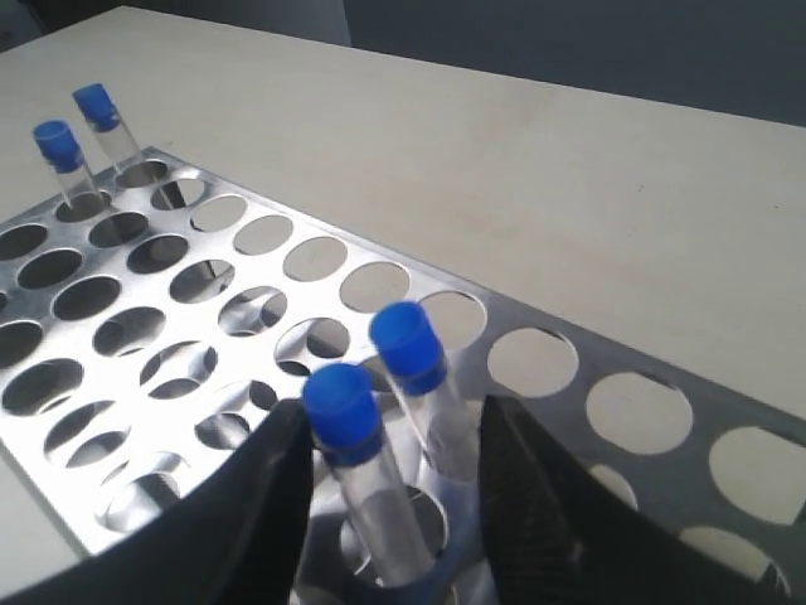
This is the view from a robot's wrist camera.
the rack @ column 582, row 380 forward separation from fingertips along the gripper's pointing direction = 2.4 cm
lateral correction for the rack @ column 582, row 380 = right
